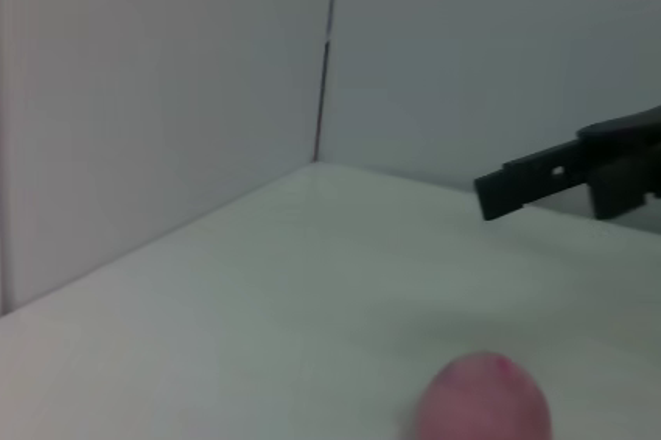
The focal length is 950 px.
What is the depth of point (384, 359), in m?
0.54
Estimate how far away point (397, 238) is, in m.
0.72
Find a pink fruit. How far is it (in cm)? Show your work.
Position in the image: (482, 420)
Edge pixels: (416, 417), (549, 417)
Size in pixels = 549 − 416 = 133 px
Physical size ≈ 6.2 cm
Distance from the camera = focal length × physical size / size in pixels = 950 × 6.2 / 133 = 44.3 cm
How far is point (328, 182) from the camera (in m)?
0.82
